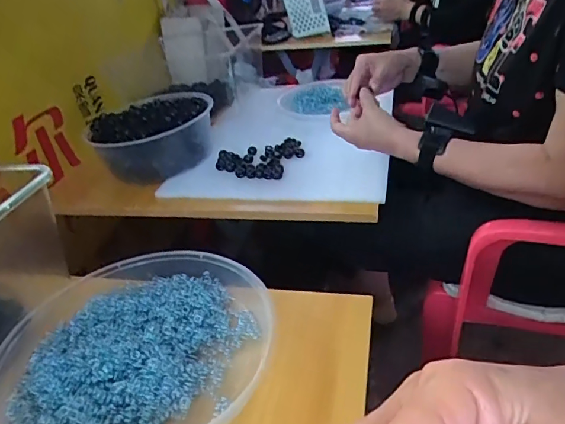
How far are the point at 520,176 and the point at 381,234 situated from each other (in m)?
0.219

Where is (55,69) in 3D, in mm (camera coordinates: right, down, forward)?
(-568, -357, 1138)

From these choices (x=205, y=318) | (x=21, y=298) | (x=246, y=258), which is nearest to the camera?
(x=205, y=318)

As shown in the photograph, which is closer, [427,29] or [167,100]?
[167,100]

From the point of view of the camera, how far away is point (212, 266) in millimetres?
471

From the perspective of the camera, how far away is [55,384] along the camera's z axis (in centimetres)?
36.4

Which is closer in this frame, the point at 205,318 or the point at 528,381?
the point at 528,381

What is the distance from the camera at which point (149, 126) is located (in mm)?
843

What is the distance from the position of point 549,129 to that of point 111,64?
999mm

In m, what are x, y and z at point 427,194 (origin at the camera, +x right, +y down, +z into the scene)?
(0.205, -0.025, 0.643)

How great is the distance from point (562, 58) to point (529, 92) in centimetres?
5.7

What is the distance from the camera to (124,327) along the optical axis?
40.9cm

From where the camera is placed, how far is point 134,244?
90.3 centimetres

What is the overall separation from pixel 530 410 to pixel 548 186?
0.434 metres

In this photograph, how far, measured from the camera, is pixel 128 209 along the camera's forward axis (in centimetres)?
74.1

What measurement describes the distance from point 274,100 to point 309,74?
63.6cm

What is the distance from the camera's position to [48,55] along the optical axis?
1.123 metres

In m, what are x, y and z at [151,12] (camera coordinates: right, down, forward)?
(-0.322, -0.491, 1.116)

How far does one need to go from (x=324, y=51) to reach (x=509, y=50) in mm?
952

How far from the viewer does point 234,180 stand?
2.481 ft

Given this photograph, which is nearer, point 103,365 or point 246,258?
point 103,365

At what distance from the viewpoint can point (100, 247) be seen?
0.898m

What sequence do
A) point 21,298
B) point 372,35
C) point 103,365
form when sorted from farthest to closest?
1. point 372,35
2. point 21,298
3. point 103,365
